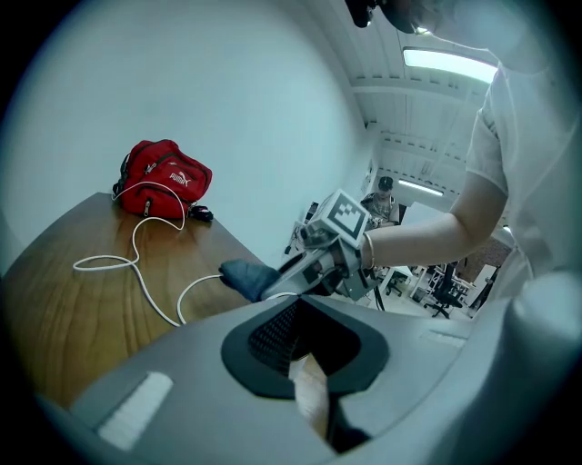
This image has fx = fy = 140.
depth to the spot at [181, 137]:
0.501 meters
the spot at [259, 117] depth (from camera):
0.760 meters
camera-to-spot at [347, 214] distance:
0.184 meters
range to the spot at [404, 291]:
2.738 meters
the spot at [312, 206] observed depth:
1.457 meters
depth to the spot at [276, 144]:
0.962 meters
distance camera to the spot at [175, 157]:
0.429 meters
